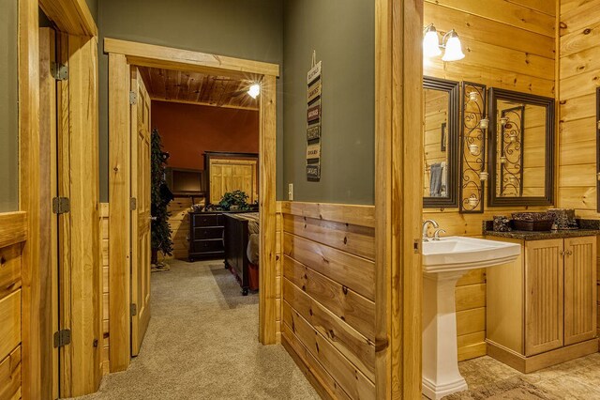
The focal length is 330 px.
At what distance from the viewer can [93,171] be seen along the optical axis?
2.02m

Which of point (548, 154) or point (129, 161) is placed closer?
point (129, 161)

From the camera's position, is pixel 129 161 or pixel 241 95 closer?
pixel 129 161

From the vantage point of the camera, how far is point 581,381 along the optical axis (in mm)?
2182

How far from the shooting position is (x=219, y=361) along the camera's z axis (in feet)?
7.91

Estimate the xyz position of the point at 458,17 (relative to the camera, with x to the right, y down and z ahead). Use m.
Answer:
(1.18, -1.35, 2.47)

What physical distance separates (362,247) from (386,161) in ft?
1.40

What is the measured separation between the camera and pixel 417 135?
142cm

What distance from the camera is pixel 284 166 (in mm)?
2637

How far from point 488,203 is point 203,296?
10.3 ft

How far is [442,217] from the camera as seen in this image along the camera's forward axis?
95.6 inches

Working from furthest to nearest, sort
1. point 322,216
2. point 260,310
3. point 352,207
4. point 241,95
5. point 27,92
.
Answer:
point 241,95
point 260,310
point 322,216
point 352,207
point 27,92

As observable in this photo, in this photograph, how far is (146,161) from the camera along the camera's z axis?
293 centimetres

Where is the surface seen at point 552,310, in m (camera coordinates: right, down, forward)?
(1.78, 0.78, 2.36)

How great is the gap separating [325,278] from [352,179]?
24.2 inches

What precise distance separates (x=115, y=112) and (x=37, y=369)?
5.31 feet

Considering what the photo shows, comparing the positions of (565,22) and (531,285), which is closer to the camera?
(531,285)

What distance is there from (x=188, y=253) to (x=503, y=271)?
500 centimetres

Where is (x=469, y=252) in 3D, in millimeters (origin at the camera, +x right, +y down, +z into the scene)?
(878, 270, 1735)

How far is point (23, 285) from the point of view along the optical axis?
3.43ft

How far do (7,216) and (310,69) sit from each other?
1752 millimetres

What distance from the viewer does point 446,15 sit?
2.44 meters

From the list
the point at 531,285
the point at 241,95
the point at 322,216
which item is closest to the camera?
the point at 322,216
